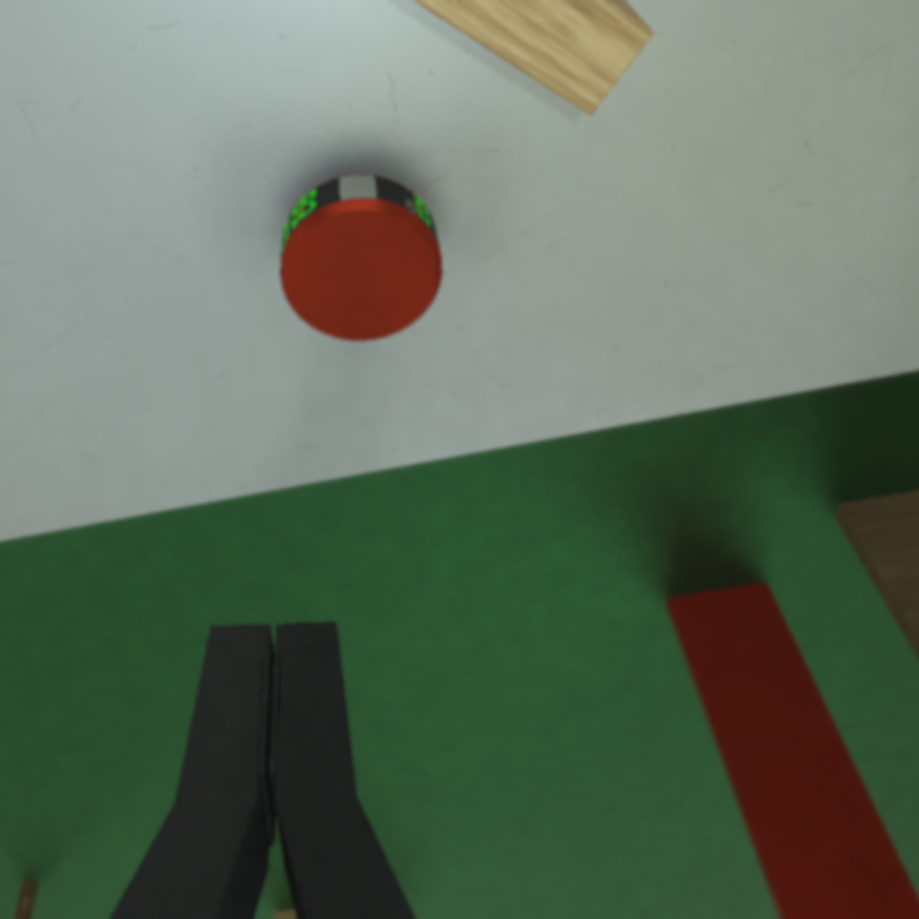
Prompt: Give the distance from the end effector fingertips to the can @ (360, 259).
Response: 34.5 cm

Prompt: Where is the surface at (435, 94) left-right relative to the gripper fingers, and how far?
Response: right by 6.3 cm

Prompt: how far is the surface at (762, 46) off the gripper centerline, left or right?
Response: right by 21.8 cm

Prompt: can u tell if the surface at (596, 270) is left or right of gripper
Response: right

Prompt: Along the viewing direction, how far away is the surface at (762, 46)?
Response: 42.1 cm

